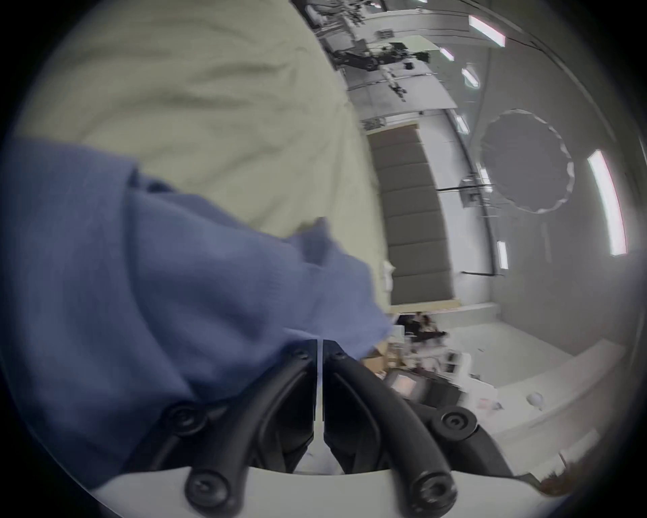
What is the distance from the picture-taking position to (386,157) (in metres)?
1.037

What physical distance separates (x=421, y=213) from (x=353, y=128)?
57.2 centimetres

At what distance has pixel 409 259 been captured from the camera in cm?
94.5

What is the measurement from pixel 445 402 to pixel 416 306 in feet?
2.699

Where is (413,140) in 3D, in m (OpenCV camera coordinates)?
(0.566, -0.759, 0.974)

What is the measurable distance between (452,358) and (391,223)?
0.864 meters

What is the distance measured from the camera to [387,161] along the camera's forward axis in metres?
1.031

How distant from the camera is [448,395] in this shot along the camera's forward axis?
0.167m

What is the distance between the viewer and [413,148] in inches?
38.14

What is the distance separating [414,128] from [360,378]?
141.3cm

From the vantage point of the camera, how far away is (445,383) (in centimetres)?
17.8

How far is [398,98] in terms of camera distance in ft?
6.757

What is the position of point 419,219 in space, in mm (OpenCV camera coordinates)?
(512, -217, 935)

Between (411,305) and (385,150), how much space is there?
3.079ft

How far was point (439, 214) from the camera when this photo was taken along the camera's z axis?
35.12 inches

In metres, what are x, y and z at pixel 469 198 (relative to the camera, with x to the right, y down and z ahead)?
(5.033, -2.140, 5.148)

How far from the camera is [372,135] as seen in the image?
1093 millimetres
